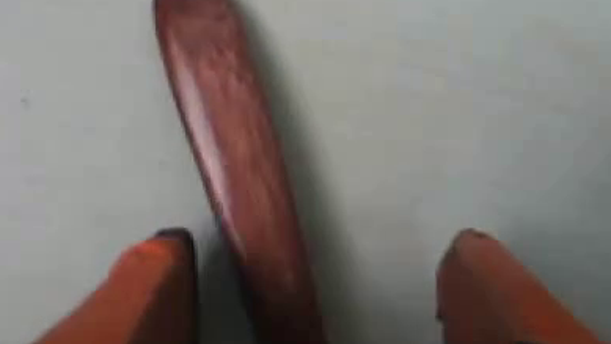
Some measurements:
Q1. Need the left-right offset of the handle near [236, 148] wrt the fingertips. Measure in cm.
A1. Left by 1.5 cm

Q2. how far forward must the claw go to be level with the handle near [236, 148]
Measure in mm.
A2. 9 mm

